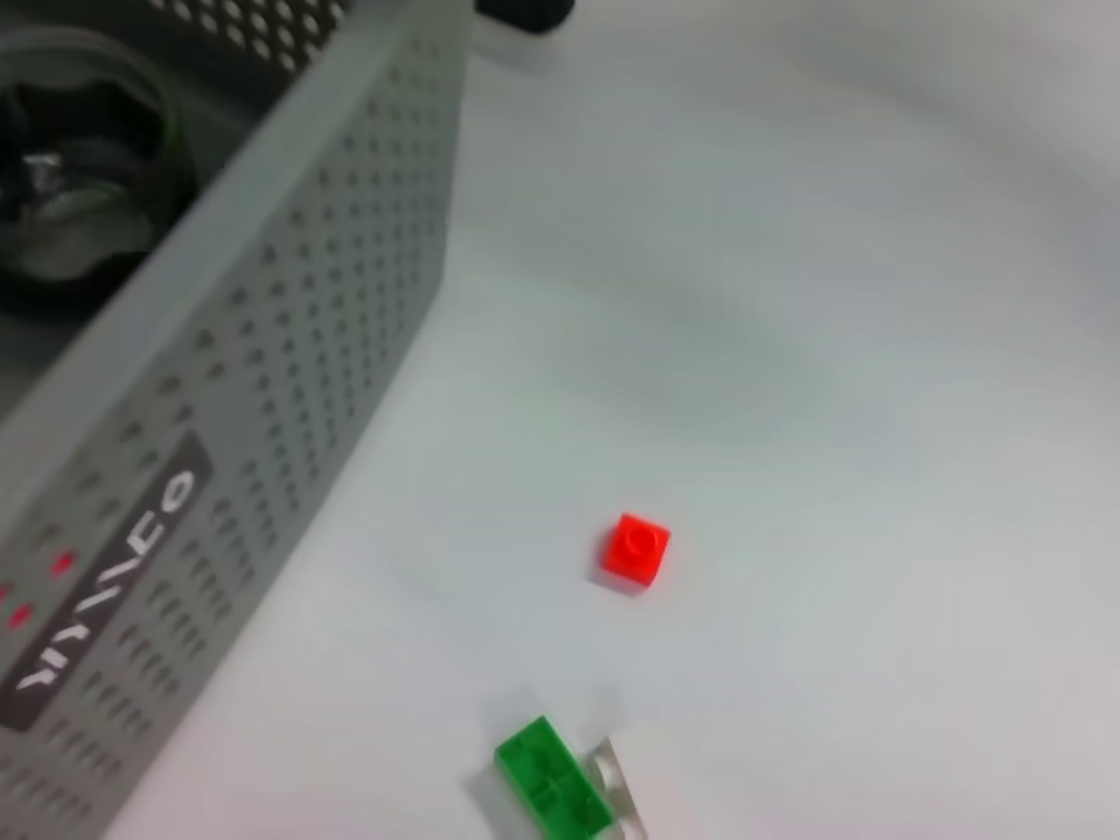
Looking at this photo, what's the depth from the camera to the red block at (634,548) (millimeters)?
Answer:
305 millimeters
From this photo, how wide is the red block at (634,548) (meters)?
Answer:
0.017 meters
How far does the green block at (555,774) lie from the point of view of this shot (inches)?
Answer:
10.8 inches
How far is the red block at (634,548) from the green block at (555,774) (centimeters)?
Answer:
6.6 centimeters
